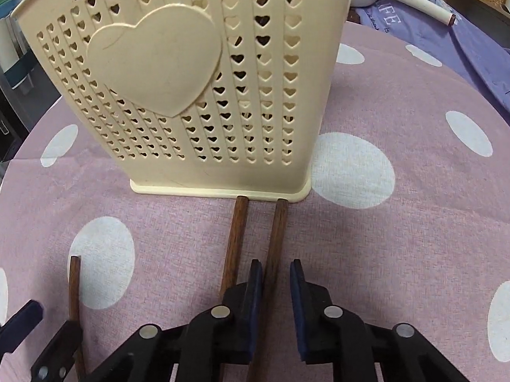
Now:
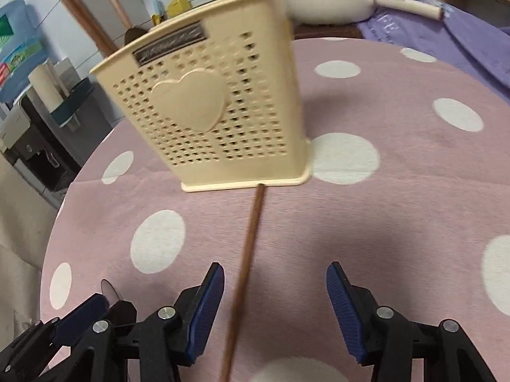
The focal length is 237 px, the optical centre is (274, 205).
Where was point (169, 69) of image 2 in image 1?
[124, 1]
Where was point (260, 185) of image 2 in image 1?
[241, 198]
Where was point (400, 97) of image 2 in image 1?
[411, 100]
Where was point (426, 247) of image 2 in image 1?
[442, 297]
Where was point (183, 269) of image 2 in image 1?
[135, 312]
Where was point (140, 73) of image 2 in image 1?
[75, 10]
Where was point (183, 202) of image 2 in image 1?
[133, 208]
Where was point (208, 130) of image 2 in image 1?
[176, 116]
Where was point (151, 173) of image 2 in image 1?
[94, 158]
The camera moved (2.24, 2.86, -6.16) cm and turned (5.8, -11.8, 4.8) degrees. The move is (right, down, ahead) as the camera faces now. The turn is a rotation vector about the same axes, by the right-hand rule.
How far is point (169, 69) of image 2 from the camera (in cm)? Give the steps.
Same point in image 1: (124, 1)
Lens distortion: too large to triangulate
Estimated depth ≈ 11.9 cm
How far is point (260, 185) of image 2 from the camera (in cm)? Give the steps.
Same point in image 1: (241, 198)
Lens distortion: small
Without the rotation = (241, 198) rotated by (-5.8, 11.8, -4.8) degrees = (291, 223)
Shift in y = 223 - 185 = 38 px
Pixels from centre = 223 - 205 = 18 px
Depth = (focal length * move down - pixels from centre * move ahead) / shift = (237 * 2.86 - 18 * (-6.16)) / 38 = (677.82 - (-110.88)) / 38 = 788.7 / 38 = 20.8 cm
